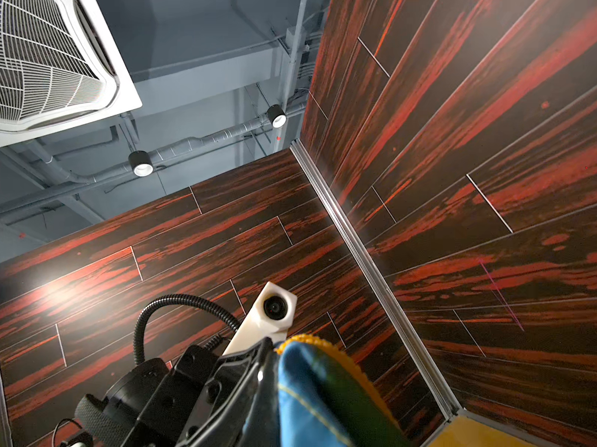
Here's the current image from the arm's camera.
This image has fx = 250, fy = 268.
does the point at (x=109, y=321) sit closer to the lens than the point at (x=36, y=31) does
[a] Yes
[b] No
a
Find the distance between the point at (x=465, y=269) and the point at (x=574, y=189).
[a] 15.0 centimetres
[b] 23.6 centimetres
b
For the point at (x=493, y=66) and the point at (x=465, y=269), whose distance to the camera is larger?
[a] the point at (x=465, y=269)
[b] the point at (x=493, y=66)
a
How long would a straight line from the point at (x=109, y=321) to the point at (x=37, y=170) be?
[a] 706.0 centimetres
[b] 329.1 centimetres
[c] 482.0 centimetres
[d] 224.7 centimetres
d
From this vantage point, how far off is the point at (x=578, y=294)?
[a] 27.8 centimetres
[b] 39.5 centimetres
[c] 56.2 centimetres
b
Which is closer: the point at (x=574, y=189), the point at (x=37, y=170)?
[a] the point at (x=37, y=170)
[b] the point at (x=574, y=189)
b
